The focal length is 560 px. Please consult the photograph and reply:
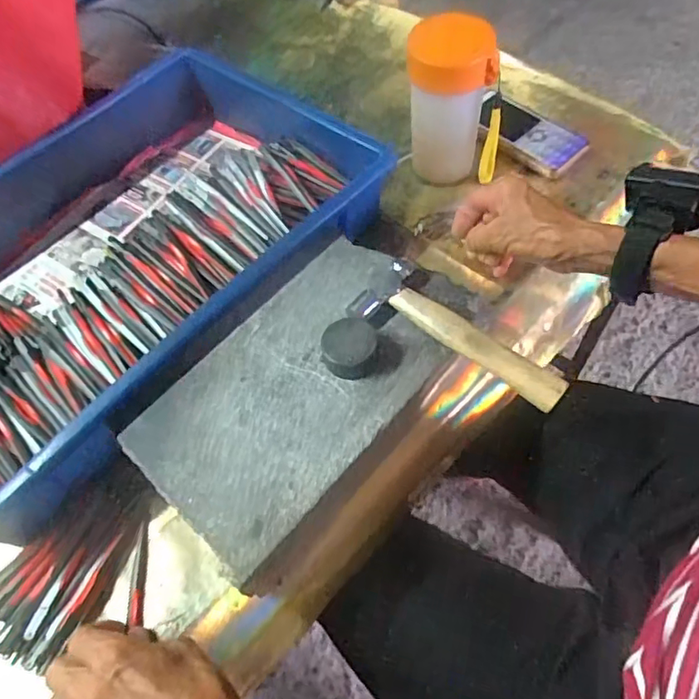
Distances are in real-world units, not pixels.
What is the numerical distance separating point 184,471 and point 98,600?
0.107 meters

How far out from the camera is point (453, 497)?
3.026 feet

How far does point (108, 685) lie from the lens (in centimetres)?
28.4

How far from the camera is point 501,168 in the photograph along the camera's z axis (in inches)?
22.18

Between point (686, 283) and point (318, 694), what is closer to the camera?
point (686, 283)

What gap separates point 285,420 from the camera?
0.367m

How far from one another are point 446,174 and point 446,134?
39mm

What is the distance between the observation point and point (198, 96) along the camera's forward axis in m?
0.567

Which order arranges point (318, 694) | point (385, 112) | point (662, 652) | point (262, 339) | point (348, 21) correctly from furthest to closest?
point (318, 694) > point (348, 21) > point (385, 112) > point (262, 339) > point (662, 652)

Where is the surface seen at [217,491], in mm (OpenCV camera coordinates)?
(-82, 88, 346)

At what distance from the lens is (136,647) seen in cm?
29.7

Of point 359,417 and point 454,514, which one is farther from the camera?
point 454,514

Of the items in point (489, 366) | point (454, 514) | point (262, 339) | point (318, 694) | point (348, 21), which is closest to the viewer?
point (489, 366)

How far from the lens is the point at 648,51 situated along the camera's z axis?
1445 millimetres

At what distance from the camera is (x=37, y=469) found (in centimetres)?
34.9

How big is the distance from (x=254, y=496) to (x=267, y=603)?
0.088m

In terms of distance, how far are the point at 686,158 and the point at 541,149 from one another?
0.147 metres

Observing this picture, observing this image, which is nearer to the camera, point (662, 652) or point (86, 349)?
point (662, 652)

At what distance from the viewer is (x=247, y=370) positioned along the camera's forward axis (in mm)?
388

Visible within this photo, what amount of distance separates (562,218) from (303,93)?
14.77 inches

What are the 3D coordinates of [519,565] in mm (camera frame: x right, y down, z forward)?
(263, 335, 862)

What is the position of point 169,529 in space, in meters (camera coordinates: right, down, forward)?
(-0.127, 0.127, 0.394)

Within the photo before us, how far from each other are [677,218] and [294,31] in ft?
1.708
